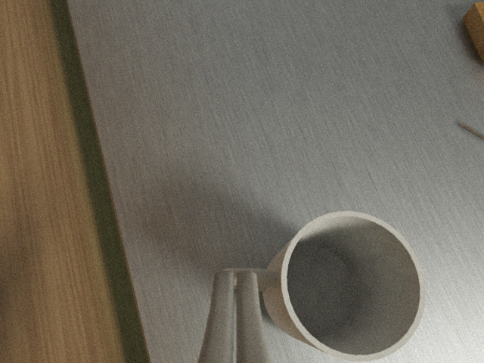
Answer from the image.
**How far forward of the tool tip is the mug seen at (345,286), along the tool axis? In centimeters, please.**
The mug seen at (345,286): 11.9 cm.

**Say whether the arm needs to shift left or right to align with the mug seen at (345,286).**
Pretty sure it's right.

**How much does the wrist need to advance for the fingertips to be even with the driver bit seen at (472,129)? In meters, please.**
Around 0.233 m forward.

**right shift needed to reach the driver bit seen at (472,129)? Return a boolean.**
true

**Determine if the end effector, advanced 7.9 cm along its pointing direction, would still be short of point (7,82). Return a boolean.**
true

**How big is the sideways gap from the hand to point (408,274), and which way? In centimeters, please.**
9.9 cm right to line up with point (408,274).

